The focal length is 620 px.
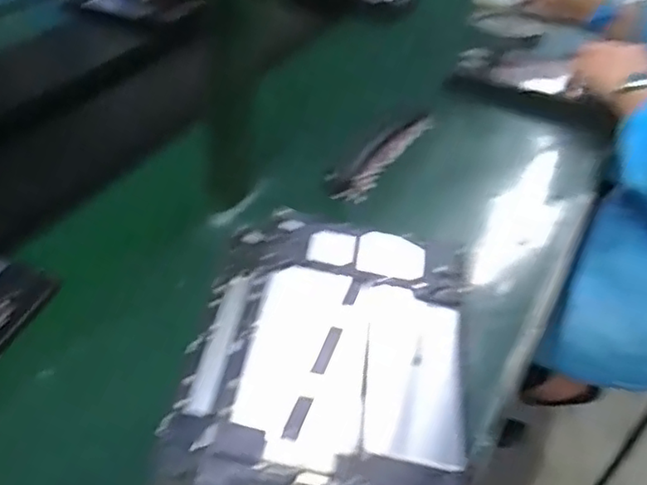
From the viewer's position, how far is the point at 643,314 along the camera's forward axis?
3.045ft

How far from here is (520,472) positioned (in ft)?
4.39

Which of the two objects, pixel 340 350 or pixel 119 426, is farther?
pixel 119 426

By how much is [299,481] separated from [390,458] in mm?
57

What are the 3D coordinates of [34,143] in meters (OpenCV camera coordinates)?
(-0.448, -0.152, 0.929)

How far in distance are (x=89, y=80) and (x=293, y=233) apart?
628 millimetres

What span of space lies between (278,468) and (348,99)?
67.0cm

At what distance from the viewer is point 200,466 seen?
339 millimetres

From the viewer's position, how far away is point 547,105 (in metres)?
1.01

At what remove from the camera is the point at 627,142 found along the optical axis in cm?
75.6

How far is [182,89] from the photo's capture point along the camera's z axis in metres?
1.03

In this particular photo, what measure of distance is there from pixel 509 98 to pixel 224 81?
0.47 meters

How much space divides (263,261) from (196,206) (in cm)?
25.3

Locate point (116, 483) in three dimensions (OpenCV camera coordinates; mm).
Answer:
(-150, 175, 424)

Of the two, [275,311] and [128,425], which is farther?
[128,425]

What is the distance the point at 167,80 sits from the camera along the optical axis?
1014 millimetres

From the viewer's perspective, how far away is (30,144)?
0.92m

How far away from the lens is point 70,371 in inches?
20.53

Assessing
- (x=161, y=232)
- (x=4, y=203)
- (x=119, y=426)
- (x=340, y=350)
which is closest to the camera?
(x=340, y=350)

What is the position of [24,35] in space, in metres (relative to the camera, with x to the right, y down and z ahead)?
(-0.545, -0.374, 1.104)

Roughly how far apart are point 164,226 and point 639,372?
29.63 inches

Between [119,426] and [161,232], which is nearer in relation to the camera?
[119,426]

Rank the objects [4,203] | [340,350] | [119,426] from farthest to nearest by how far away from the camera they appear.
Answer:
[4,203]
[119,426]
[340,350]
